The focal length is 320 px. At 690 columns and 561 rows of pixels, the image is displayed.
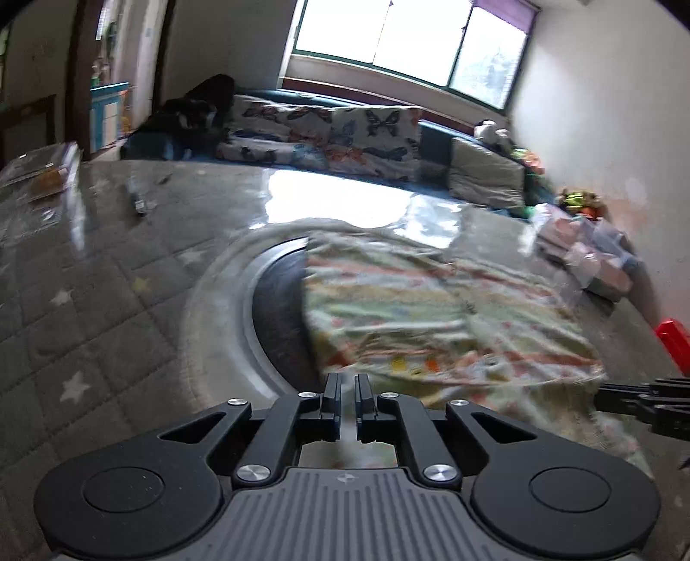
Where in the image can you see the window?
[409,39]

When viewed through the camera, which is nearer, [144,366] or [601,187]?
[144,366]

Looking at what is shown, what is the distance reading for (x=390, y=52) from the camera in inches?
82.07

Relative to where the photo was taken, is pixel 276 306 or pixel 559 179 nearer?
pixel 276 306

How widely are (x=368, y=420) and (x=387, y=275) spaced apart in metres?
0.232

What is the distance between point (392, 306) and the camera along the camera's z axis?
27.9 centimetres

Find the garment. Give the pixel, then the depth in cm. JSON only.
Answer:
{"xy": [431, 311], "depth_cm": 28.7}

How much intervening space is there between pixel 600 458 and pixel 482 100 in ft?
10.738

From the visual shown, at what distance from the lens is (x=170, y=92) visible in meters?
1.475

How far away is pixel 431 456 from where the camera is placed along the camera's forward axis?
0.067 m

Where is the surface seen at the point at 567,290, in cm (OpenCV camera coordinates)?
(35.4, -2.2, 42.7)

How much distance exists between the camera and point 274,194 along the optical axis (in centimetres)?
41.8

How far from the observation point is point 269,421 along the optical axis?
0.082m

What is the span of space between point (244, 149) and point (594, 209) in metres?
2.150

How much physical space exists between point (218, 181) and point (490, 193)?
187.9 cm

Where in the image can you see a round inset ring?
(258, 301)

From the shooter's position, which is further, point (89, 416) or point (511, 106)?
point (511, 106)

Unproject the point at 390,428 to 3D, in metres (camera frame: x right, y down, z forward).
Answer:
(0.014, 0.039, 0.095)

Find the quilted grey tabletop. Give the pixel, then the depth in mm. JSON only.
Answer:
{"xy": [108, 280], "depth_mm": 217}

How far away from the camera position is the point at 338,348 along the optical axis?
22.0 cm

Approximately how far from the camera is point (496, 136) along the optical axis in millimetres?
1892
